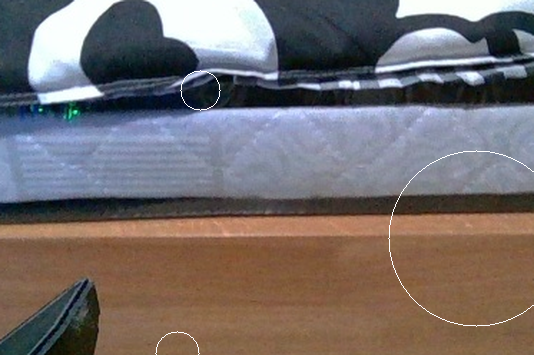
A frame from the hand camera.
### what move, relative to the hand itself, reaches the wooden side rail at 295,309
left by 0 mm, down by 153 mm, forward by 159 mm

